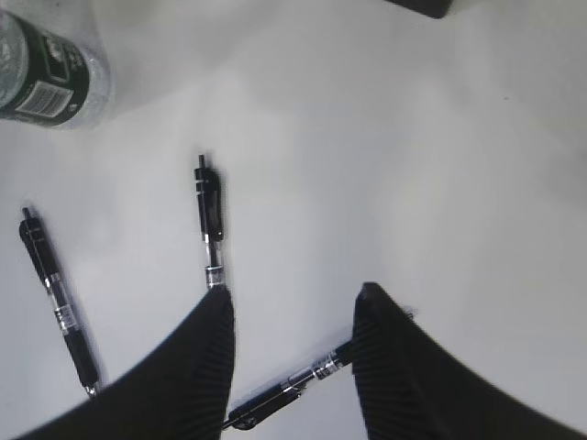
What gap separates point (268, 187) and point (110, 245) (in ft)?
0.394

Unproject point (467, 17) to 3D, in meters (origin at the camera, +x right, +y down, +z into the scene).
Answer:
(0.104, -0.112, 0.275)

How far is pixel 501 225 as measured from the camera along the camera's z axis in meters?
0.276

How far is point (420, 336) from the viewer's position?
0.090m

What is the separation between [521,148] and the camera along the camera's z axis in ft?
0.895

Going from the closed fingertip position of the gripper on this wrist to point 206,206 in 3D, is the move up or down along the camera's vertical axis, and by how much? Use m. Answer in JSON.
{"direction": "up", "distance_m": 0.022}

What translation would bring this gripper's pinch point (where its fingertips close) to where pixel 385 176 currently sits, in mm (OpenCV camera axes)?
(59, -42, 165)

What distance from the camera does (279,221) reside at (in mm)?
298

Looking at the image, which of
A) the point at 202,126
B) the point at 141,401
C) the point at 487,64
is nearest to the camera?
the point at 141,401

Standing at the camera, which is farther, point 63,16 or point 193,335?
point 63,16

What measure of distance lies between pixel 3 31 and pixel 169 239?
0.499 feet

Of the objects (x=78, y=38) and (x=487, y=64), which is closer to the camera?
(x=487, y=64)

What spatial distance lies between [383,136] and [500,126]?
0.226 feet

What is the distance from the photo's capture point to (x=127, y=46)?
310mm

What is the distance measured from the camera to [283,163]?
0.972 ft

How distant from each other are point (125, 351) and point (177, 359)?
27.0cm

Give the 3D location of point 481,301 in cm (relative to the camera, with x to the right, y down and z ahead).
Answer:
(11.5, 6.1, 28.0)

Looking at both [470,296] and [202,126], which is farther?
[202,126]

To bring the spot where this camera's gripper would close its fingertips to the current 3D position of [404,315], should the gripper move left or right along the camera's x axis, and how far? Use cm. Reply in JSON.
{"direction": "right", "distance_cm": 2.4}

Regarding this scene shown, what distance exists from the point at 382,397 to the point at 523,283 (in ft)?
0.732

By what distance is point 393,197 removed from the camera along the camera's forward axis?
0.938ft

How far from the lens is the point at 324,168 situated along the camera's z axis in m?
0.292

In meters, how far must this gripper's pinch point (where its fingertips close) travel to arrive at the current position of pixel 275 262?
0.180

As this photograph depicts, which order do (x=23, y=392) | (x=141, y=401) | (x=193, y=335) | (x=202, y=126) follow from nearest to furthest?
(x=141, y=401) → (x=193, y=335) → (x=202, y=126) → (x=23, y=392)

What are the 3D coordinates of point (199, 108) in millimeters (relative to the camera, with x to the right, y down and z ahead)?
(-65, -63, 304)

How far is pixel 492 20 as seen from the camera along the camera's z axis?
273 millimetres

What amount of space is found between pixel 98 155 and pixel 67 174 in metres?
0.027
